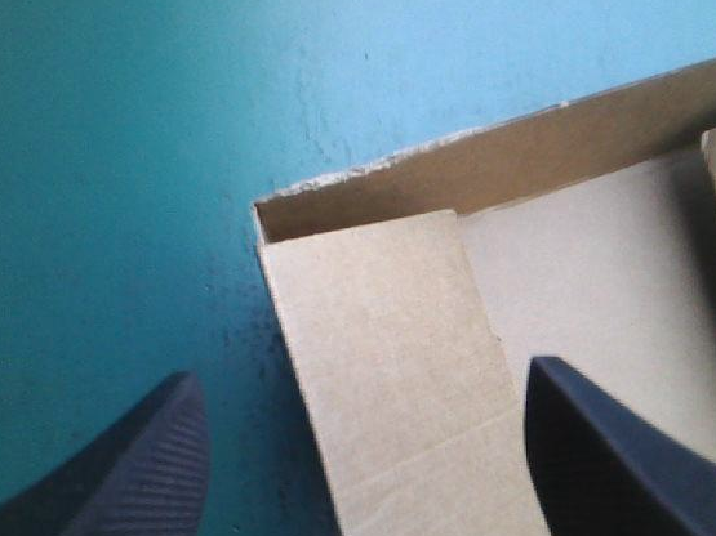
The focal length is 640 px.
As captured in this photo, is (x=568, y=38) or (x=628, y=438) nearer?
(x=628, y=438)

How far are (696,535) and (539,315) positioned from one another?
0.28 meters

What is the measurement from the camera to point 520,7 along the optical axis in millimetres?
361

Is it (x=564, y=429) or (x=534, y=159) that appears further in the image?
(x=534, y=159)

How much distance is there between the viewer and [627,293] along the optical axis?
1.129ft

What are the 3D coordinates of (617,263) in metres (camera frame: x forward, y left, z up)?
(0.346, -0.140, 0.003)

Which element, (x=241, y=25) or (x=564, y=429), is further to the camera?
(x=241, y=25)

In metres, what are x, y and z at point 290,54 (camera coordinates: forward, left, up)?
(0.352, 0.037, 0.119)

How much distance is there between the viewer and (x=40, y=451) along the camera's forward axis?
12.86 inches

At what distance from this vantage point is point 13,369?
1.084 feet

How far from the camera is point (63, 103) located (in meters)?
0.35

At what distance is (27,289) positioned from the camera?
0.34 metres

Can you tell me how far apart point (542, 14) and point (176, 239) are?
241mm

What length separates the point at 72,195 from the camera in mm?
341

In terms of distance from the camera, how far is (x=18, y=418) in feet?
1.08

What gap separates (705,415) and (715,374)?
0.87 inches

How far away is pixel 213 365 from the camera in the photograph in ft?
1.10

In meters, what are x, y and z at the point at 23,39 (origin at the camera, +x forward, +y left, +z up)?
(0.348, 0.182, 0.125)

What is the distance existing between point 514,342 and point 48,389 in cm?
24.2

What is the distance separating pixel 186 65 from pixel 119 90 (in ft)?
0.13

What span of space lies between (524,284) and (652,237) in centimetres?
7.4
